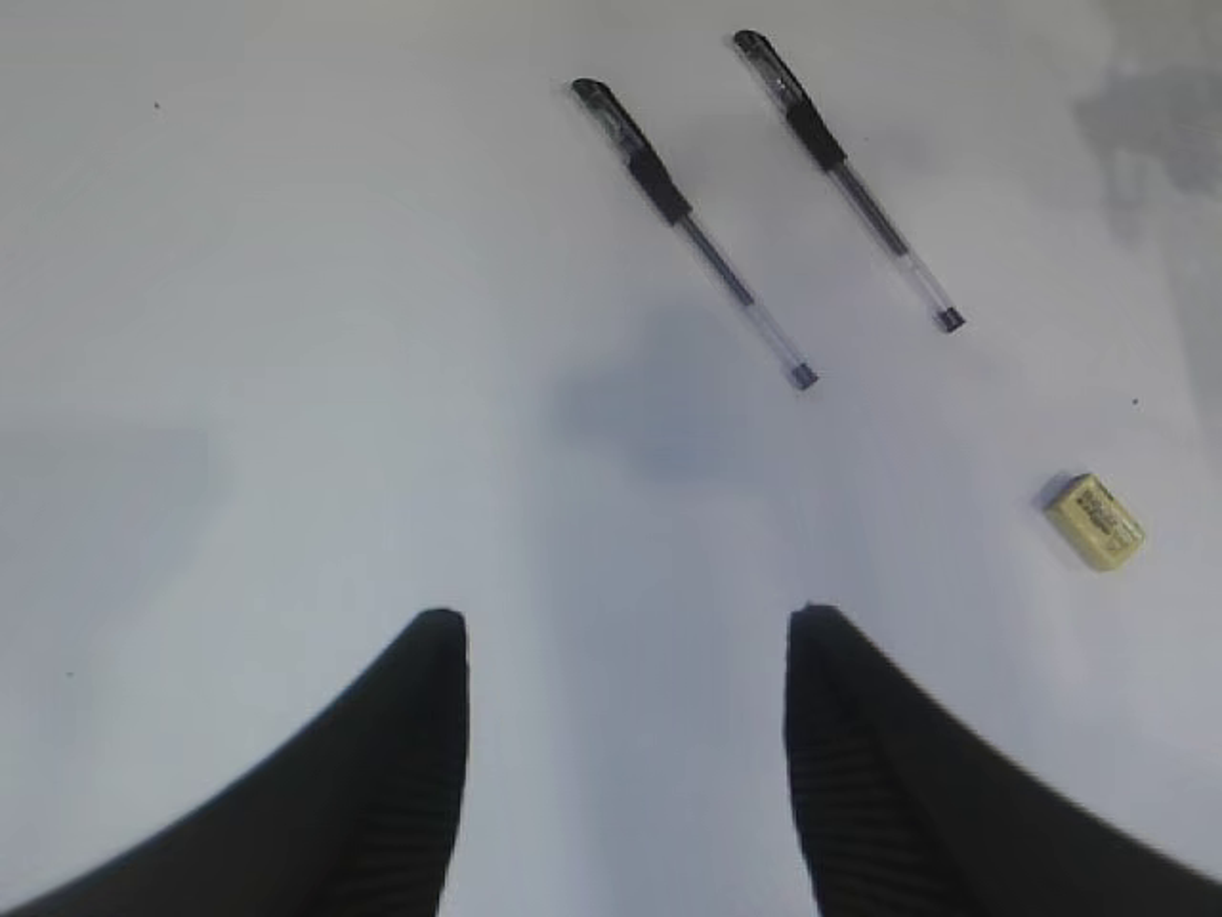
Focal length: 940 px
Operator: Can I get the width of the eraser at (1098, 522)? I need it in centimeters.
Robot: 2.3 centimeters
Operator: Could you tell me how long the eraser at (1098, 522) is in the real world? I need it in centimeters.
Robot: 3.5 centimeters
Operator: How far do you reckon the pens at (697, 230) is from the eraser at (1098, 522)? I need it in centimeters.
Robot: 19.2 centimeters
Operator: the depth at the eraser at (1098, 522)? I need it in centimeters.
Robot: 36.6 centimeters
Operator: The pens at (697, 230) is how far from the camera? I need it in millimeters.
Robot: 371 millimeters
